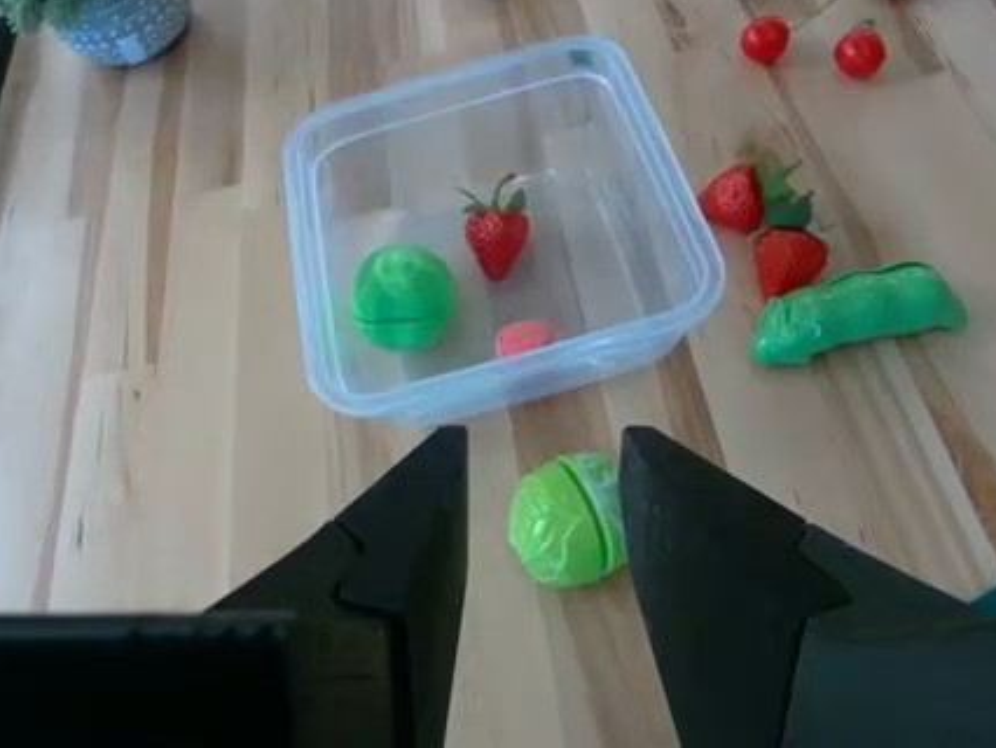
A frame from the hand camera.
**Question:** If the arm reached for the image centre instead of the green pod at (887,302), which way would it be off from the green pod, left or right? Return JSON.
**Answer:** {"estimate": "left"}

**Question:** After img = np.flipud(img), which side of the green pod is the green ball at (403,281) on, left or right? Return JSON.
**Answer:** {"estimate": "left"}

